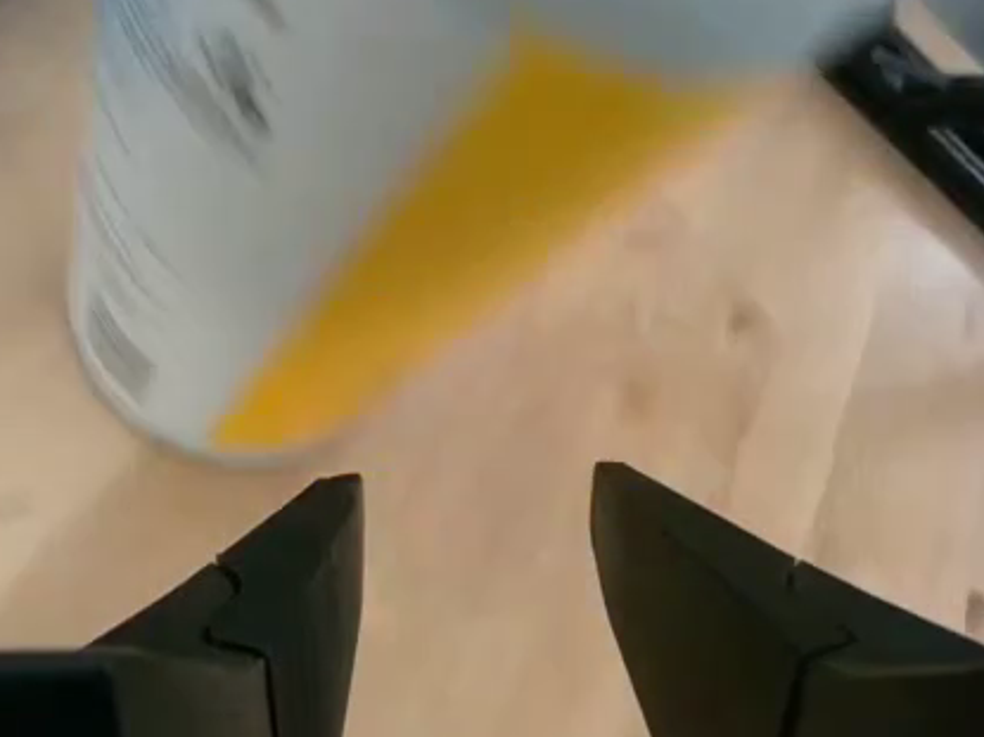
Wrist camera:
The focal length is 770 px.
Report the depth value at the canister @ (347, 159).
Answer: It's roughly 98 millimeters from the lens.
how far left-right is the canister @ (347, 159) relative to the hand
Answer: My estimate is 17 millimeters to the left.
